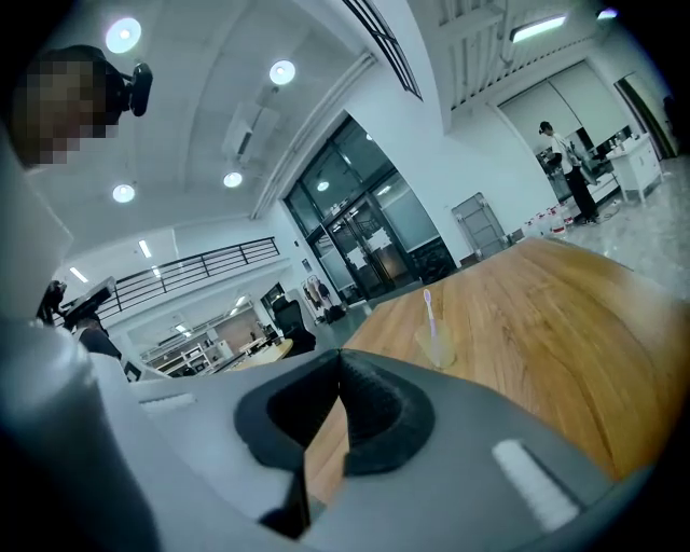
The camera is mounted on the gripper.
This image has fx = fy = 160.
Check: the surface at (482, 198) nearer than 1 m to camera?
a) Yes
b) No
=> b) No
Judging by depth only, is the surface at (279, 230) nearer to the viewer than the surface at (261, 312)?
a) No
b) Yes
=> b) Yes
Depth check: is the surface at (475, 154) in front of the surface at (231, 152) from the camera's point of view?
a) Yes
b) No
=> a) Yes
